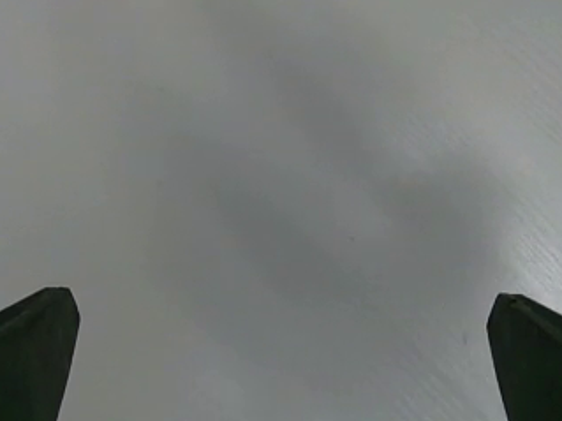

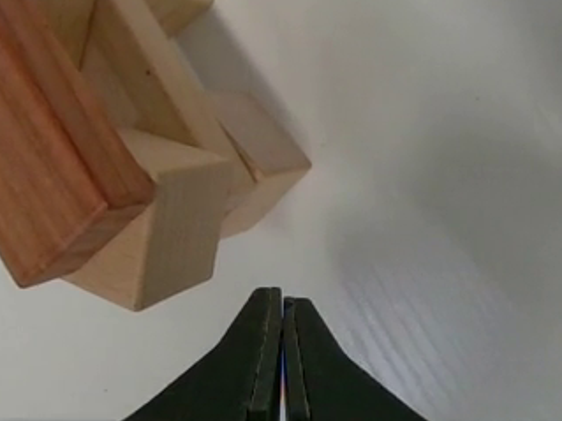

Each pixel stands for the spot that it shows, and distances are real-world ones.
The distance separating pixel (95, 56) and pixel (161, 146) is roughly 3.7 centimetres.
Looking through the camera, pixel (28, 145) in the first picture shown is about 39.3 centimetres away.
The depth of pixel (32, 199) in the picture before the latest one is 39.3 centimetres.
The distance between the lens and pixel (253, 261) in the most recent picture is 21.3 centimetres.
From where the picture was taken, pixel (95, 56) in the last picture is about 17.2 centimetres away.
